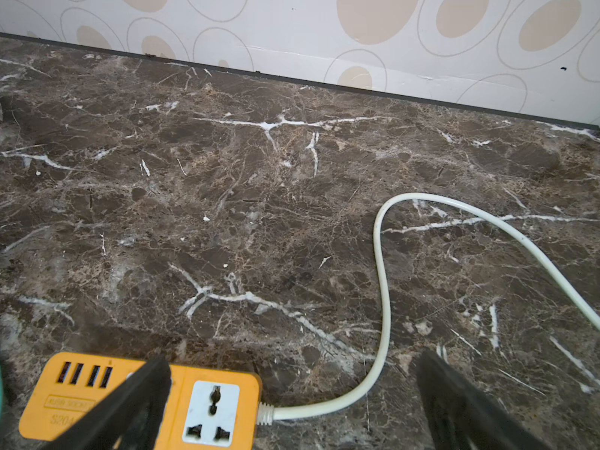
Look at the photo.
Estimate the camera's range to pixel (305, 367). (in centimeters) Number only.
=> 22.2
Assess if pixel (405, 399) is at a larger distance from the camera than pixel (15, 43).
=> no
Camera distance of pixel (375, 345), in centimeters? Number only.
=> 23.4
Assess if pixel (278, 355) is at a larger distance from the camera than pixel (391, 142).
=> no
the depth at pixel (285, 132), in centimeters? Number only.
=> 34.1
